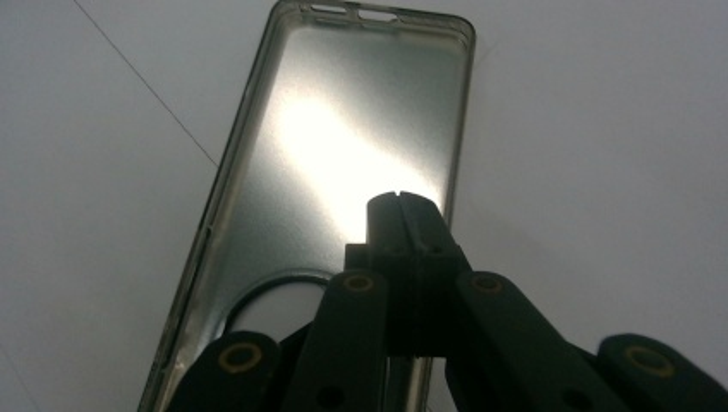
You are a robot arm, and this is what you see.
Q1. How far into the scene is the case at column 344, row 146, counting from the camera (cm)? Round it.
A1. 14cm.

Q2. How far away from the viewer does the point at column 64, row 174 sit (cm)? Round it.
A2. 14cm.

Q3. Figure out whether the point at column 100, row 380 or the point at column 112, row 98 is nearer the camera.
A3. The point at column 100, row 380.

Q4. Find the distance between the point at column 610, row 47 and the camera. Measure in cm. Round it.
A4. 14cm.

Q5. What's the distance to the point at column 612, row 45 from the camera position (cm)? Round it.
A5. 14cm.

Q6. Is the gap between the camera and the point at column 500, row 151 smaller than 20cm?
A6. Yep.

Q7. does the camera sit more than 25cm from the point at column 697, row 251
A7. Nope.

